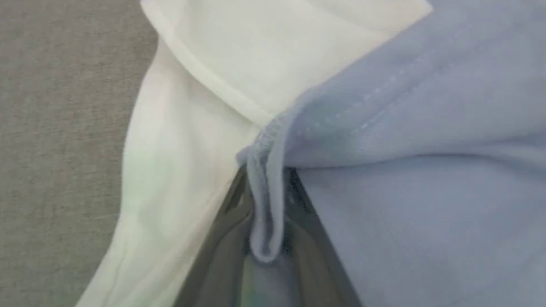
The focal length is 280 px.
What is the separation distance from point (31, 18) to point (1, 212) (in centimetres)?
9.8

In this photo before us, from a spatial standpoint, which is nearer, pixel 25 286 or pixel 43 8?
pixel 25 286

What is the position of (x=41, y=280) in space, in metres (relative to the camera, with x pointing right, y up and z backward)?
(-0.080, -0.044, -0.089)

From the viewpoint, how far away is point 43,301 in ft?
0.285

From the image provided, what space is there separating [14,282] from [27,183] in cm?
3.6

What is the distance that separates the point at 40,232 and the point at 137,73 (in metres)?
0.071

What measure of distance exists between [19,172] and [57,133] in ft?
0.068

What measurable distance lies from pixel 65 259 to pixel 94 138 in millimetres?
45

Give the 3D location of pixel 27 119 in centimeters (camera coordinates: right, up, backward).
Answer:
(-10.4, 1.5, -10.9)

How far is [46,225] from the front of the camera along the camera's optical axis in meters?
0.095

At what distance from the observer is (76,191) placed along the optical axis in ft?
0.323

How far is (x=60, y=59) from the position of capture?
0.388 feet

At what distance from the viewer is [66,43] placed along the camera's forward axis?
0.122m

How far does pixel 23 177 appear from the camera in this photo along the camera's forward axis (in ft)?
0.331

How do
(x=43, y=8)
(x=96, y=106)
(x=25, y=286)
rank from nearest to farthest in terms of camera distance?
(x=25, y=286)
(x=96, y=106)
(x=43, y=8)

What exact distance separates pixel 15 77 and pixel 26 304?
3.85 inches

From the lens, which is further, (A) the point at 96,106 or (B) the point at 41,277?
(A) the point at 96,106

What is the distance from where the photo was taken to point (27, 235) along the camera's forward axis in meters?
0.094

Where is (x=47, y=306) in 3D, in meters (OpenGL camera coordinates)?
(-0.075, -0.051, -0.086)

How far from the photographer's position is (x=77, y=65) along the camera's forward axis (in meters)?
0.117

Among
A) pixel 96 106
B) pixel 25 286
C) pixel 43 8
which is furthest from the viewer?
pixel 43 8

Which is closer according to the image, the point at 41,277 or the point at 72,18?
the point at 41,277

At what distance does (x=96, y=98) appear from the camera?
0.364 feet
